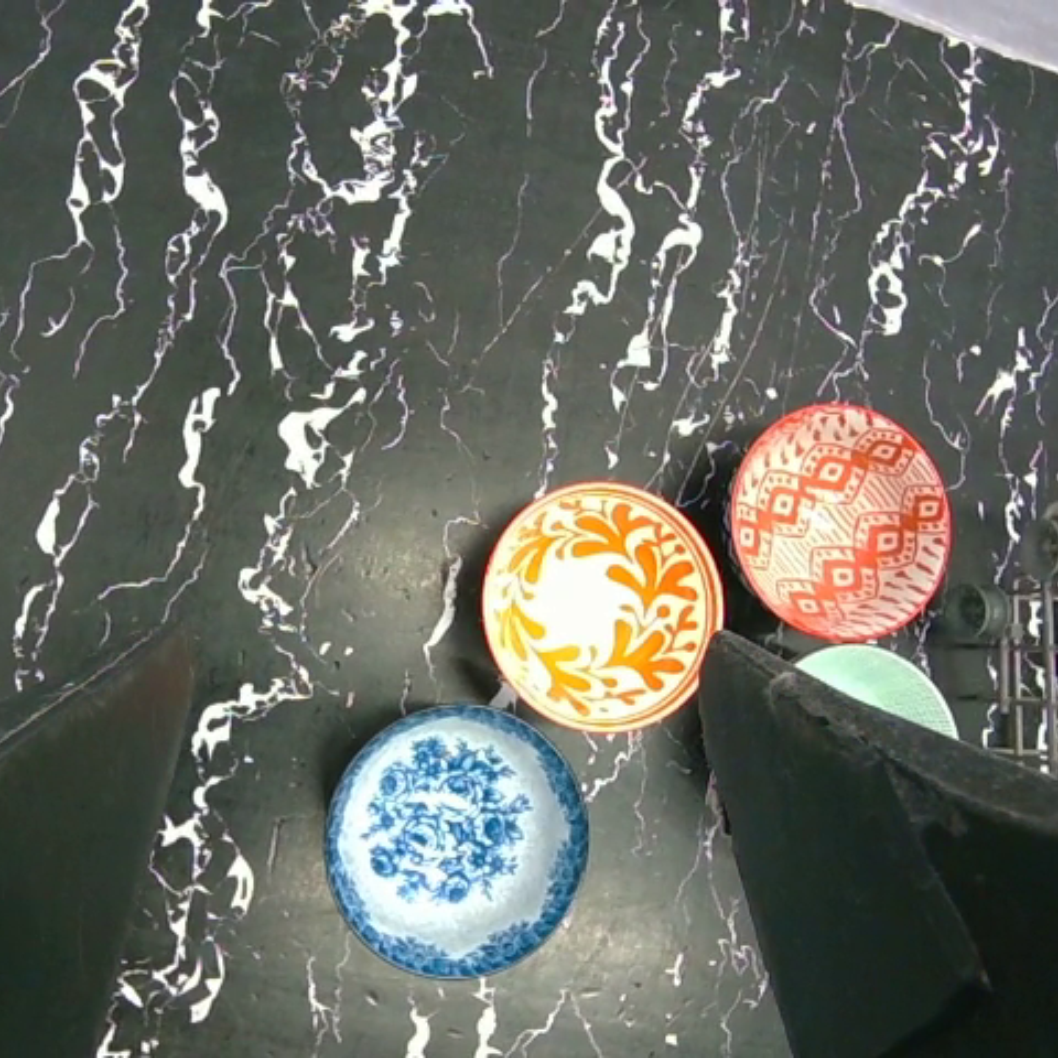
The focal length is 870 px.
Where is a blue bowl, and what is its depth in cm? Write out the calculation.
Position in the image: (455, 832)
Endpoints: (327, 841), (587, 841)
Apparent span = 587 - 327 = 260 px
True span ≈ 11.5 cm
Depth = focal length * true span / apparent span = 870 * 11.5 / 260 = 38.5 cm
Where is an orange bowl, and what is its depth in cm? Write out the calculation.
Position in the image: (602, 594)
Endpoints: (558, 719), (642, 492)
Apparent span = sqrt((642 - 558)^2 + (719 - 492)^2) = 242 px
True span ≈ 11.3 cm
Depth = focal length * true span / apparent span = 870 * 11.3 / 242 = 40.6 cm
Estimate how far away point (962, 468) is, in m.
0.496
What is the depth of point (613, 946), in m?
0.437
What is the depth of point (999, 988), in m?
0.068
